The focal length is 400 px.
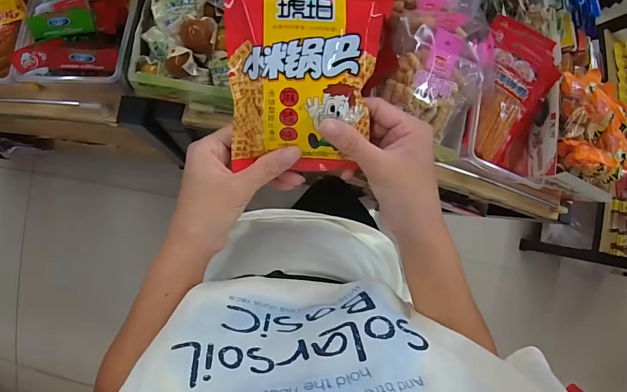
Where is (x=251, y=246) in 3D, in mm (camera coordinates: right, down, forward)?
(-69, 55, 436)

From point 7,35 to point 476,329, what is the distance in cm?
69.1

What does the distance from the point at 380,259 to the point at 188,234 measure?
0.25 metres

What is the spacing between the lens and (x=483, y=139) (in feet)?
1.90

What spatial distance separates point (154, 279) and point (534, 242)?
5.746 ft

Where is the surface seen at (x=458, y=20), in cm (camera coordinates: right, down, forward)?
(18.8, -22.5, 45.2)

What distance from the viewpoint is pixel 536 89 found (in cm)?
50.8

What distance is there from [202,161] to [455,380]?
254mm

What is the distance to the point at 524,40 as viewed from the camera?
19.20 inches

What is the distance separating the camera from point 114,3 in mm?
434

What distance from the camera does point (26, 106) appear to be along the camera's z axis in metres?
0.52

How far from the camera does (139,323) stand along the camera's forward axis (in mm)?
329

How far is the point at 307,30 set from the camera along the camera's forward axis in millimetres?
276

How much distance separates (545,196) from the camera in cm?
67.7

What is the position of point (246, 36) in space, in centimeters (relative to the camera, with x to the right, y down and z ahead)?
(-4.6, -11.9, 27.8)

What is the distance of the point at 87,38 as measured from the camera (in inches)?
16.31
